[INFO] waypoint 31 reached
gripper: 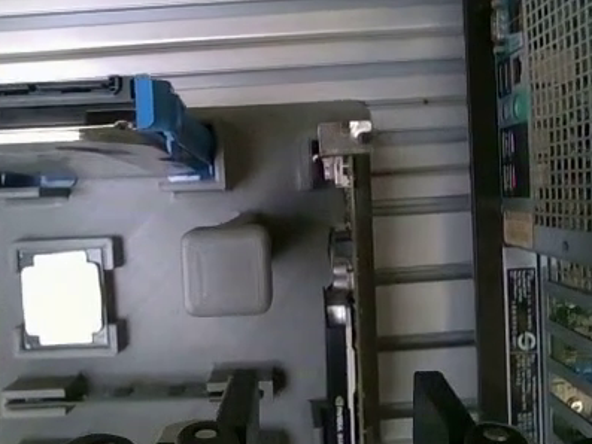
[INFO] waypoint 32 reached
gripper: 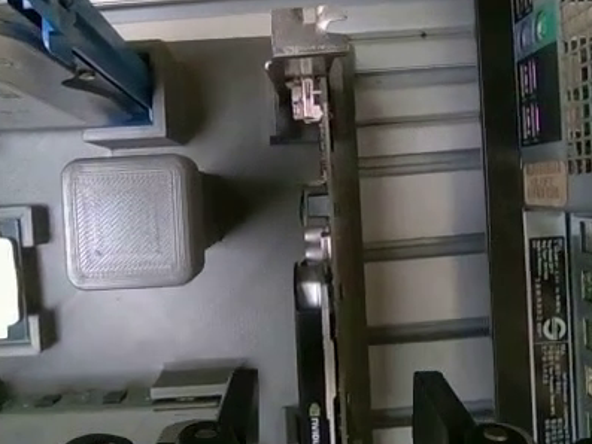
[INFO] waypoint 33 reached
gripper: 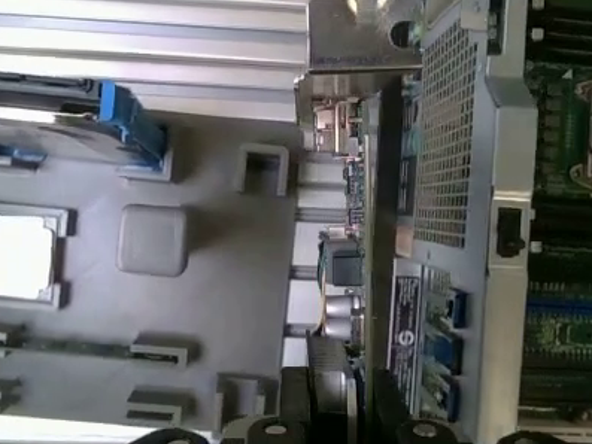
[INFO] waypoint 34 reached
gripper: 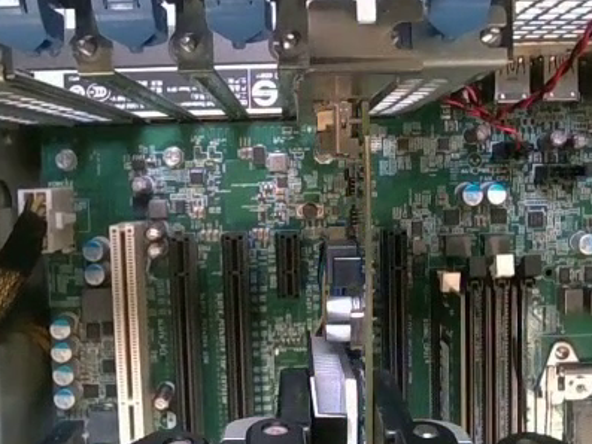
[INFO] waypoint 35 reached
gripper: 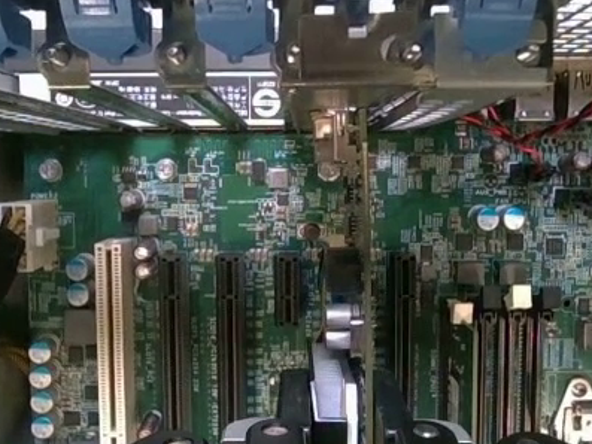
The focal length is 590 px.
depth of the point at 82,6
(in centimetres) 8.6 centimeters
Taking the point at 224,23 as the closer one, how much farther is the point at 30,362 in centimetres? 12.2 centimeters
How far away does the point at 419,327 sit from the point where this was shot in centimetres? 21.7 centimeters
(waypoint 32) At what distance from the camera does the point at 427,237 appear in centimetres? 27.4 centimeters
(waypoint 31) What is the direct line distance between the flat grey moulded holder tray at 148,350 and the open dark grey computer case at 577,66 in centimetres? 25.8 centimeters
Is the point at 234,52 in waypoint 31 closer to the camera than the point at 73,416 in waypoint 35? No
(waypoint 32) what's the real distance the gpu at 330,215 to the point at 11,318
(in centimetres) 15.2 centimeters
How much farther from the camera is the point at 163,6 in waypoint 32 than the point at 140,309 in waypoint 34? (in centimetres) 4.4 centimeters
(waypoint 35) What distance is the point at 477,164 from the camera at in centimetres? 21.2 centimeters
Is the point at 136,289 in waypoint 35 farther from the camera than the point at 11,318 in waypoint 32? No
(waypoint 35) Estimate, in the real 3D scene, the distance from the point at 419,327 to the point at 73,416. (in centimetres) 13.1 centimeters
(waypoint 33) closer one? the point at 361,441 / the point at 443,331 The point at 361,441
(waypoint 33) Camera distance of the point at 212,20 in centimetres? 39.3 centimeters
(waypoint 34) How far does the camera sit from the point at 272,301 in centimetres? 23.3 centimeters
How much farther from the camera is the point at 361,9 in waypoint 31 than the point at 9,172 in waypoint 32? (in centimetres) 7.2 centimeters
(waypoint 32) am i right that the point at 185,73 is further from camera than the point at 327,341 Yes
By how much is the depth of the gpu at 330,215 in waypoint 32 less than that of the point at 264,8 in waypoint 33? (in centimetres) 20.5 centimeters
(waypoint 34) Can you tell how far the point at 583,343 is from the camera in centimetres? 23.5 centimeters
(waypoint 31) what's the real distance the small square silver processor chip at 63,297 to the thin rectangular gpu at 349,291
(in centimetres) 15.9 centimeters
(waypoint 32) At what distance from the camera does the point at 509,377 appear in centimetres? 26.0 centimeters
